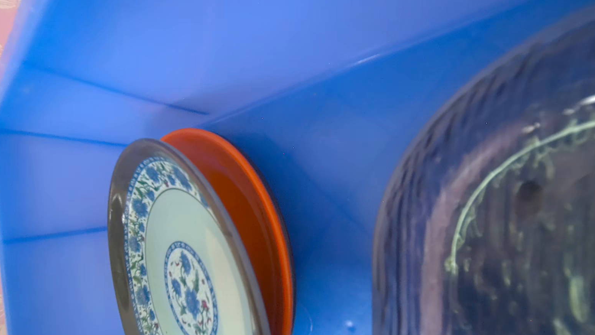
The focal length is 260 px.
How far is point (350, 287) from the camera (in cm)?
11.6
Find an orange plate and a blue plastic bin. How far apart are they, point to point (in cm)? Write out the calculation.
Orange plate: pixel (237, 183), depth ≈ 11.5 cm
Blue plastic bin: pixel (311, 70), depth ≈ 10.9 cm
Offset across the image ≈ 5.4 cm
Depth offset = 11.5 - 10.9 = 0.6 cm
Distance = √(offset across the image² + depth offset²) = √(5.4² + 0.6²) = 5.4 cm
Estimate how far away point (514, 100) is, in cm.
6.4
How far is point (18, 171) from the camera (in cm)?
15.8
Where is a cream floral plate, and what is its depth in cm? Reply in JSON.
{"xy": [191, 306], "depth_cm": 14.1}
